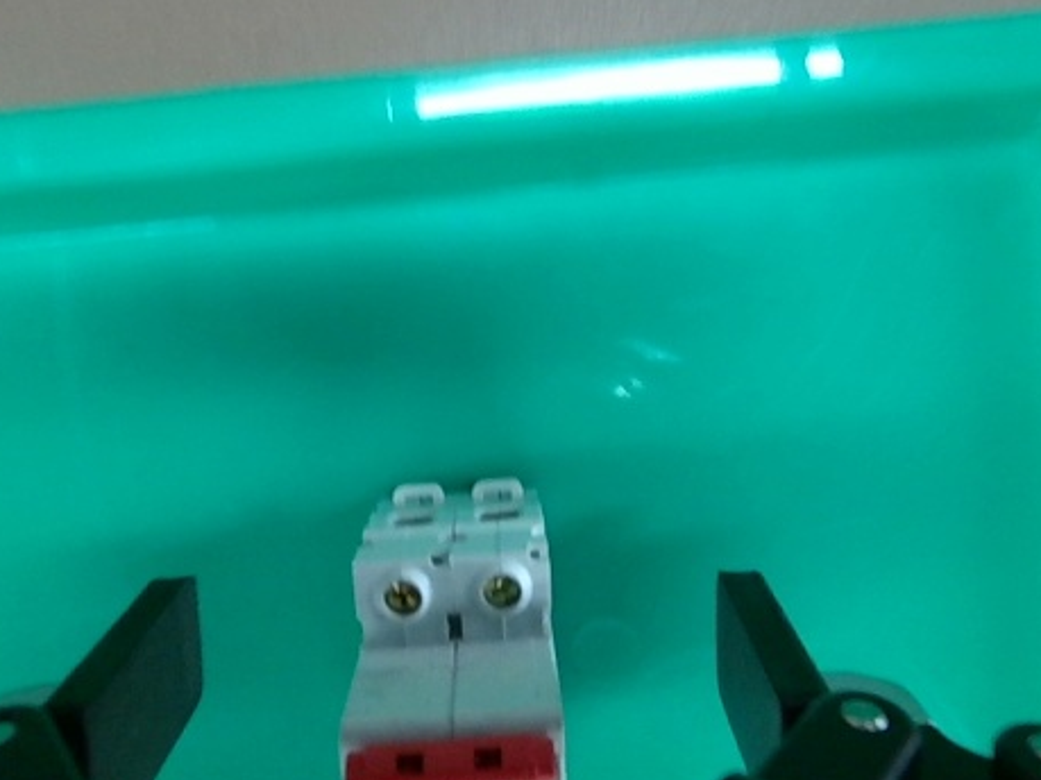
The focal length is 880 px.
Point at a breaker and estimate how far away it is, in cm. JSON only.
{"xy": [452, 726], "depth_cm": 13.2}
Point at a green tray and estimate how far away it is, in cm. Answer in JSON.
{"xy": [851, 314], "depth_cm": 19.7}
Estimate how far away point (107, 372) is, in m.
0.195
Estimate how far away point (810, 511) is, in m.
0.201
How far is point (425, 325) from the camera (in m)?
0.196
